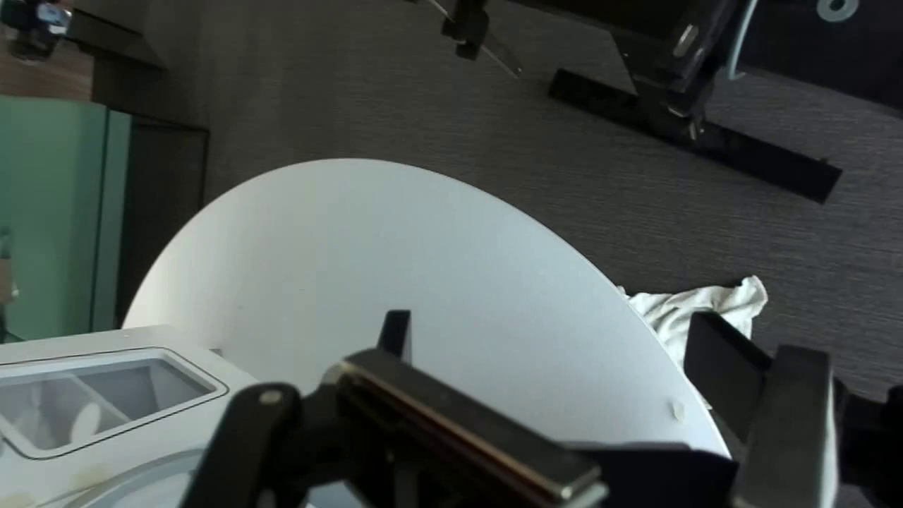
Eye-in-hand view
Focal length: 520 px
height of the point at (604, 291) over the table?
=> 0.0 centimeters
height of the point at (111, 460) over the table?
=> 26.3 centimeters
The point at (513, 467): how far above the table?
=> 44.8 centimeters
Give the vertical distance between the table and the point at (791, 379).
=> 40.1 centimeters
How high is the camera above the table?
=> 52.0 centimeters
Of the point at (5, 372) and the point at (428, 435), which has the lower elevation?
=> the point at (5, 372)
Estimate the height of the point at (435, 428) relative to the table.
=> 44.2 centimeters
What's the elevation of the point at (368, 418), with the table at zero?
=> 43.6 centimeters
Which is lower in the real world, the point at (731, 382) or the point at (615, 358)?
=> the point at (615, 358)
